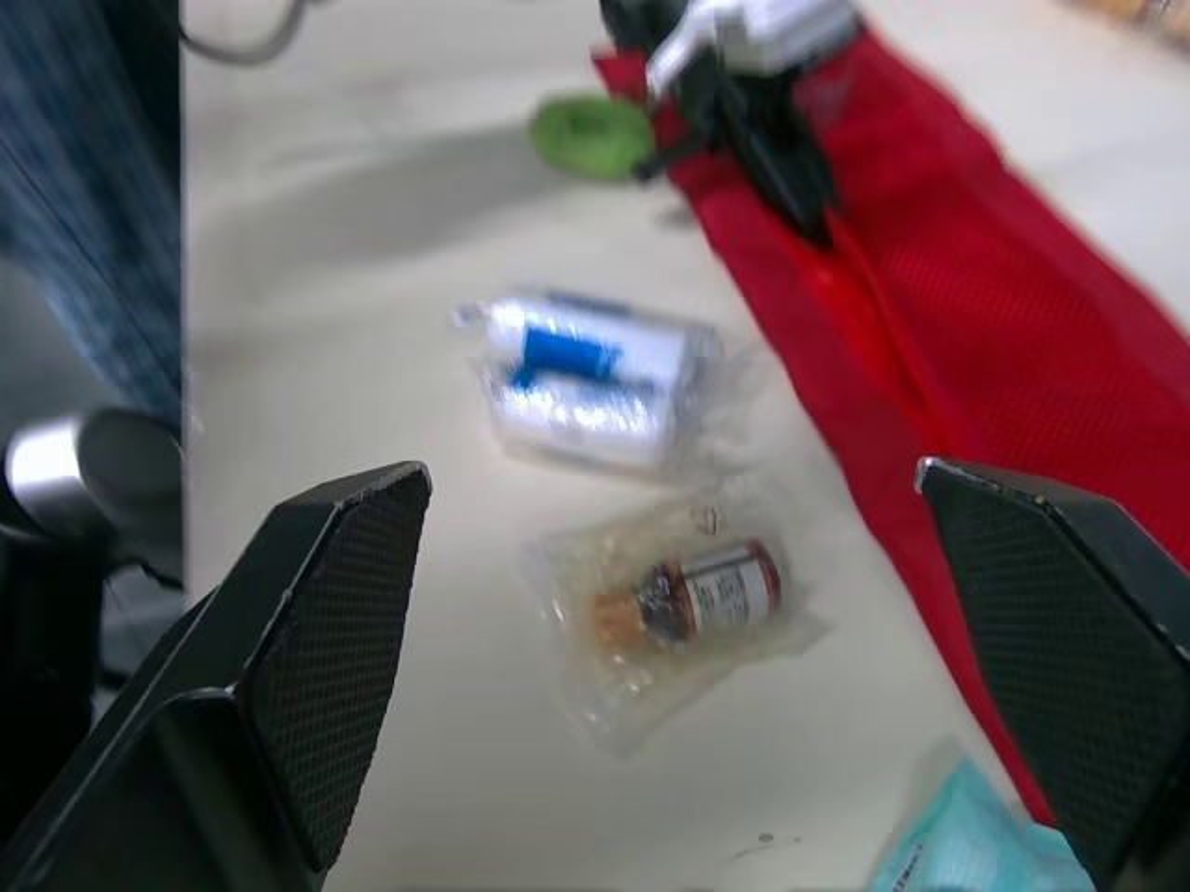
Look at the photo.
Prompt: camera to the white packet located at (659, 599) distance pls
A. 43.7 centimetres B. 25.1 centimetres C. 14.5 centimetres
Response: B

Prompt: camera to the blue label located at (551, 352) distance pls
A. 74.9 centimetres B. 119.3 centimetres C. 29.6 centimetres D. 47.1 centimetres
Response: C

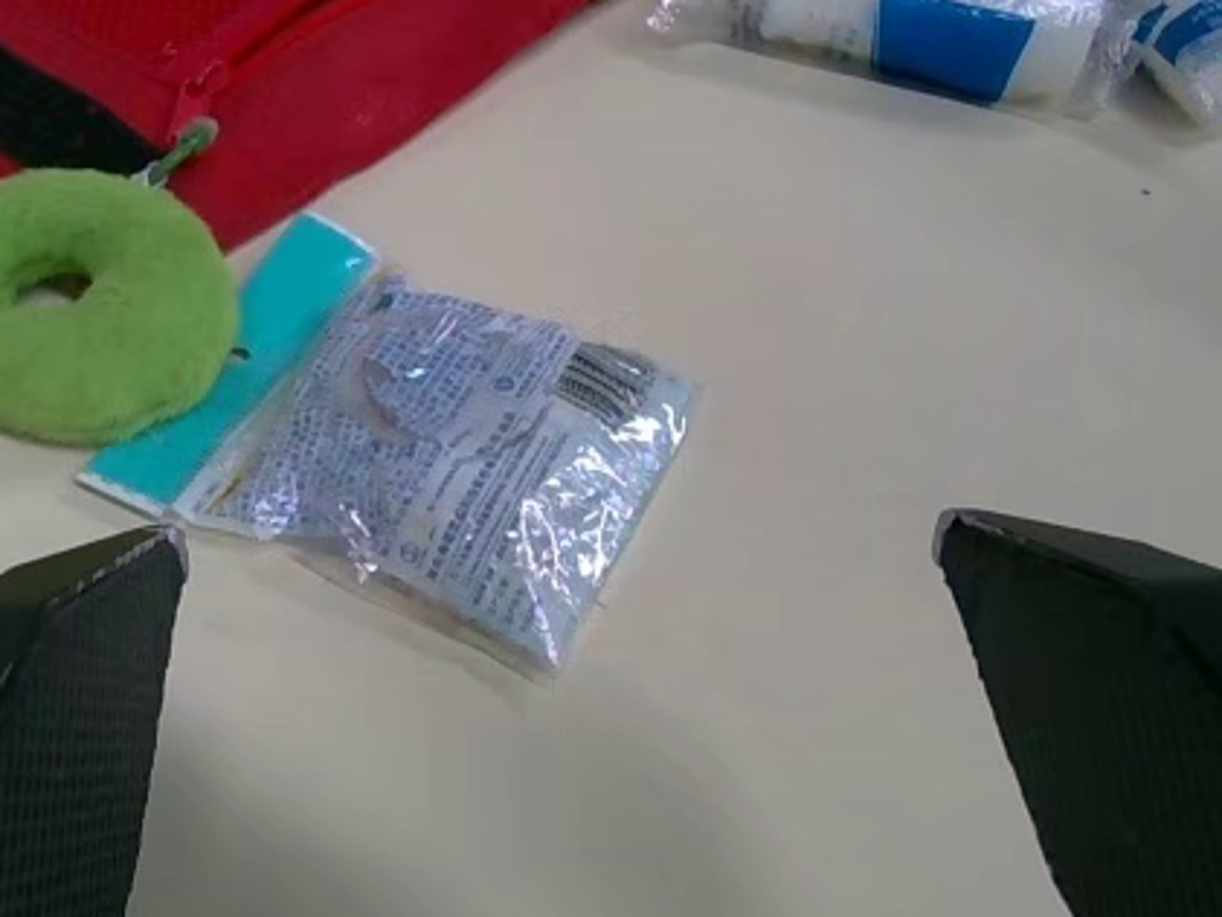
Prompt: camera to the teal packet located at (317, 259) distance pls
A. 5.0 centimetres B. 10.6 centimetres C. 2.3 centimetres D. 22.6 centimetres
Response: D

Prompt: camera to the blue label located at (962, 47) distance pls
A. 55.2 centimetres B. 27.1 centimetres
Response: B

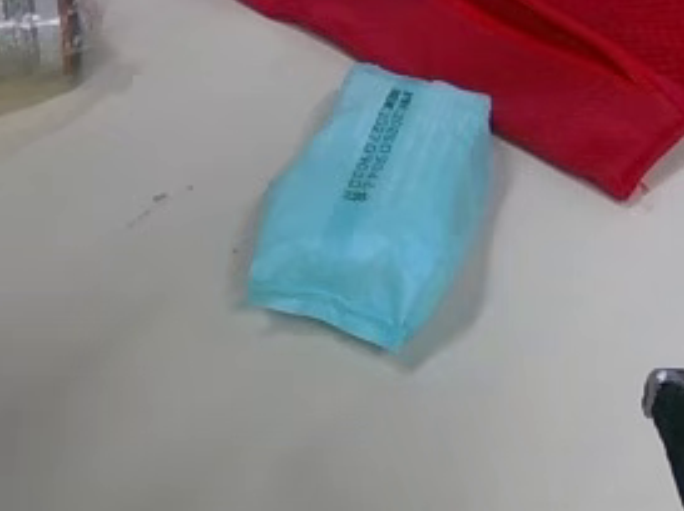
Prompt: camera to the teal-topped packet located at (377, 211) distance pls
A. 47.3 centimetres B. 23.6 centimetres
Response: B

